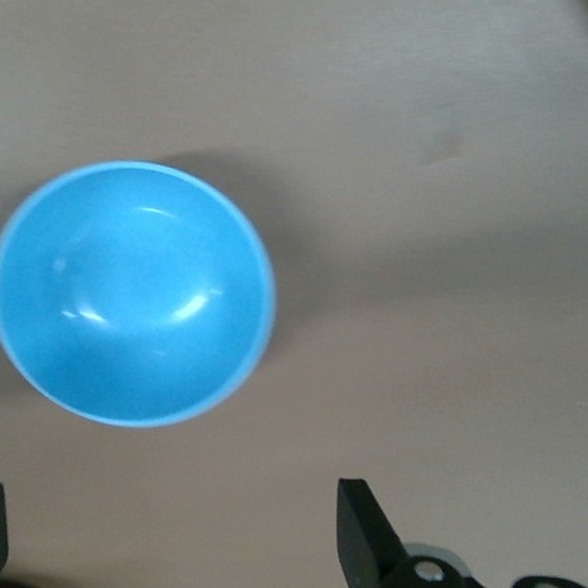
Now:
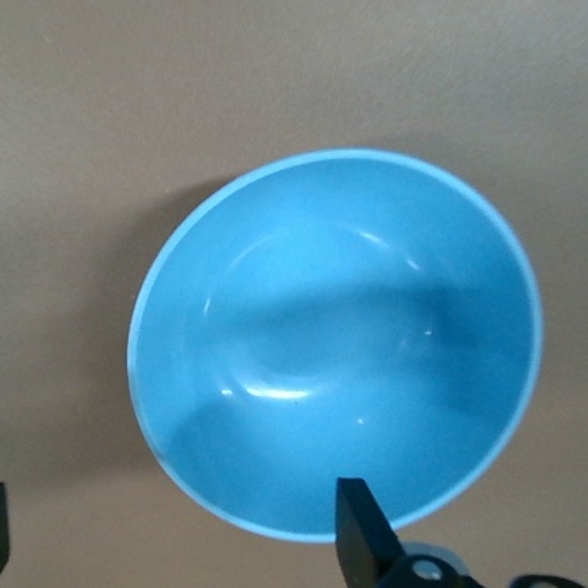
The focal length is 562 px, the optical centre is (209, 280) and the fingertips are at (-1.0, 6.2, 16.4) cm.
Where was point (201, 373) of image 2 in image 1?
[58, 312]
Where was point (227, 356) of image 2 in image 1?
[79, 301]
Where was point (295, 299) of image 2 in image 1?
[131, 263]
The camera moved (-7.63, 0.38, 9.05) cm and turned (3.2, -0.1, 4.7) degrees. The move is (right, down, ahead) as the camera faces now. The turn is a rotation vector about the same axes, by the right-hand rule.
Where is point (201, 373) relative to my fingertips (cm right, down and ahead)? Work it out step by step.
In image 1: (58, 312)
Lens distortion: small
Corrected for the turn = (58, 312) rotated by (-3.2, 0.1, -4.7) degrees = (63, 356)
Disparity in x = 63 − 201 = -138 px
Pixels from centre = 63 − 209 = -146 px
Depth = (focal length × move right − pixels from centre × move ahead) / disparity = (562 × (-7.63) − (-146) × 9.05) / (-138) = (-4288.06 − (-1321.3)) / (-138) = -2966.76 / (-138) = 21.5 cm
Right of the camera = (x − centre x) × depth / focal length = (201 − 209) × 21.5 / 562 = -0.3 cm
Down from the camera = (y − centre y) × depth / focal length = (373 − 280) × 21.5 / 562 = 3.6 cm
Offset = (right, down, depth) − fingertips = (-0.3, 3.6, 21.5) − (-1.0, 6.2, 16.4) = (0.7, -2.6, 5.1) cm
Is that point where the fingertips would close? no
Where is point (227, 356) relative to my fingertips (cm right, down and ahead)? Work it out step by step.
In image 1: (79, 301)
Lens distortion: small
Corrected for the turn = (79, 301) rotated by (-3.2, 0.1, -4.7) degrees = (83, 343)
Disparity in x = 83 − 227 = -144 px
Pixels from centre = 83 − 209 = -126 px
Depth = (focal length × move right − pixels from centre × move ahead) / disparity = (562 × (-7.63) − (-126) × 9.05) / (-144) = (-4288.06 − (-1140.3)) / (-144) = -3147.76 / (-144) = 21.9 cm
Right of the camera = (x − centre x) × depth / focal length = (227 − 209) × 21.9 / 562 = 0.7 cm
Down from the camera = (y − centre y) × depth / focal length = (356 − 280) × 21.9 / 562 = 3.0 cm
Offset = (right, down, depth) − fingertips = (0.7, 3.0, 21.9) − (-1.0, 6.2, 16.4) = (1.7, -3.2, 5.5) cm
Is that point where the fingertips would close? no
